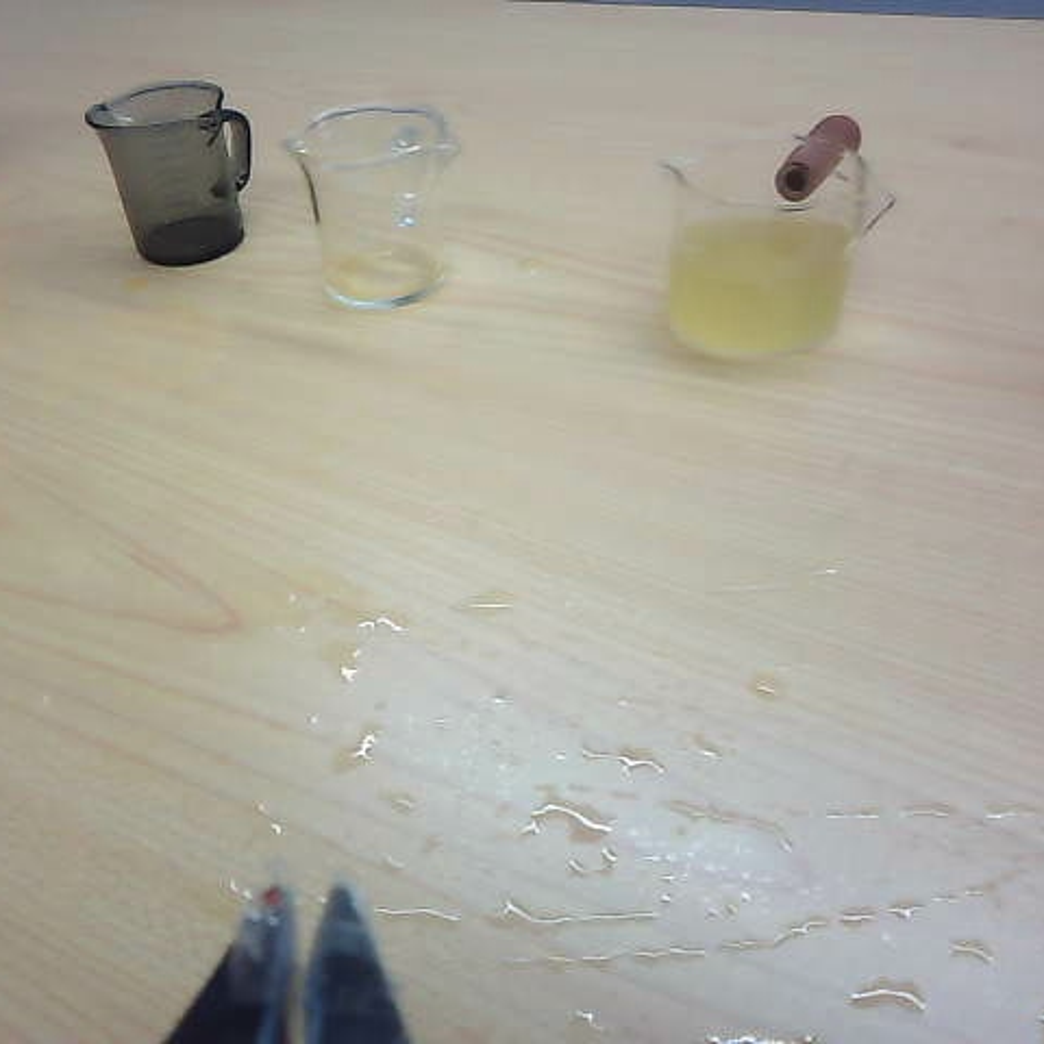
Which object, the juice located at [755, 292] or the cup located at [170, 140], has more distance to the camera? cup
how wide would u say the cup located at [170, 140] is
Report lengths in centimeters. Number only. 6.6
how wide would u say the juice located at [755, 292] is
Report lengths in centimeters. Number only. 5.8
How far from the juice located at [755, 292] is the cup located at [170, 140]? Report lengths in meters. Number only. 0.240
